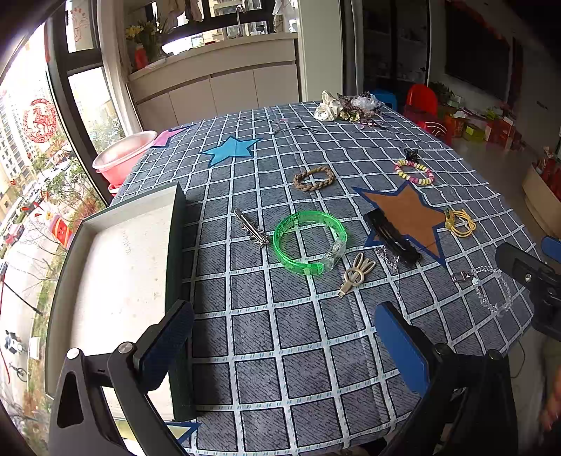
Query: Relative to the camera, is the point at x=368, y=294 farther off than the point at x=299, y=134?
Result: no
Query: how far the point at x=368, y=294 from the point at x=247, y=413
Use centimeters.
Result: 14.6
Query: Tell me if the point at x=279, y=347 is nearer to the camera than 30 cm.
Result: yes
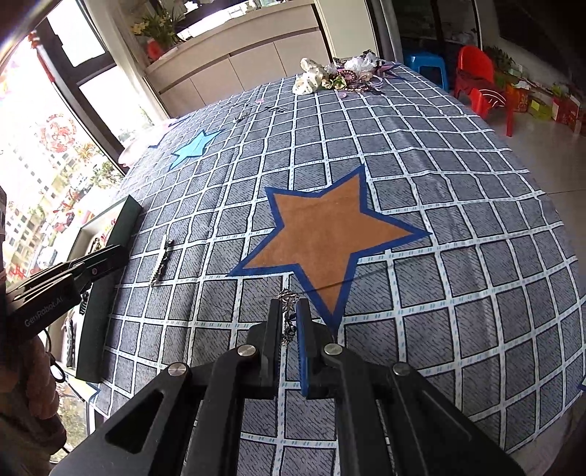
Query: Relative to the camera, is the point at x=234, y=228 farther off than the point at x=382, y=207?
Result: yes
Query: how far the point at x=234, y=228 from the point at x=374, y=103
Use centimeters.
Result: 28.8
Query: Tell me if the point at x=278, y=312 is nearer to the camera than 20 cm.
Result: yes
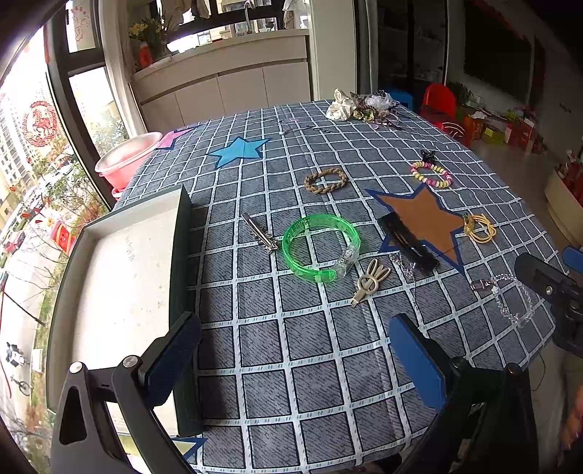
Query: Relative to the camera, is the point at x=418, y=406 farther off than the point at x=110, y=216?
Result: no
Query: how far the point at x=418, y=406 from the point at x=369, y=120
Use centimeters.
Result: 54.0
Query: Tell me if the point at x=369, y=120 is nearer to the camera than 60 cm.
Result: yes
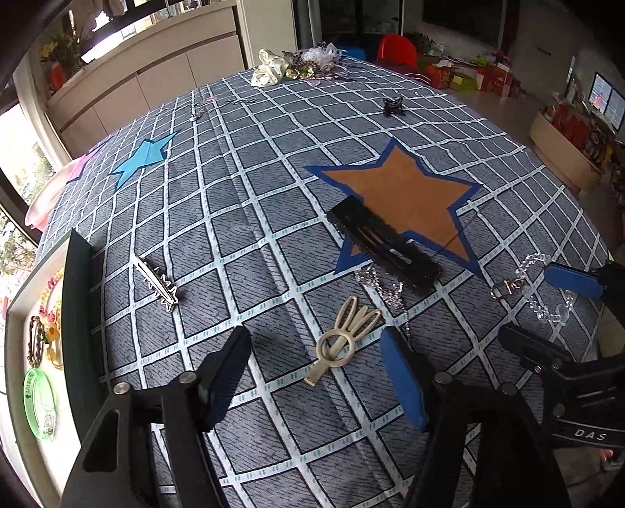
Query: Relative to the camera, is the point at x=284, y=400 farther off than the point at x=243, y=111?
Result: no
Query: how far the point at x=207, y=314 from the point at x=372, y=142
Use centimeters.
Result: 21.1
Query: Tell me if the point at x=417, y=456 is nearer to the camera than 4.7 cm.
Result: no
